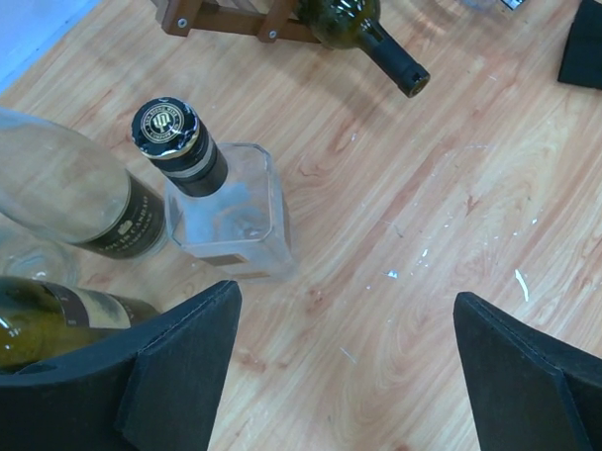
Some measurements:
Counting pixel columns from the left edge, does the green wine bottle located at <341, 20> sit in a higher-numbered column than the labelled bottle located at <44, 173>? yes
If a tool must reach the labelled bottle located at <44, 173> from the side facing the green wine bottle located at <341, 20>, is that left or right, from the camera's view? right
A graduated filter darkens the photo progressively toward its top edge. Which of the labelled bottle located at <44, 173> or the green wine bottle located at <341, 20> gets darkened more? the green wine bottle
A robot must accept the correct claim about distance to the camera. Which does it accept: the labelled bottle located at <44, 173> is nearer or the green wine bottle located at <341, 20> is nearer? the labelled bottle is nearer
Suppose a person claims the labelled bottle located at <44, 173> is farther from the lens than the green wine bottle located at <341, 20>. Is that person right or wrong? wrong
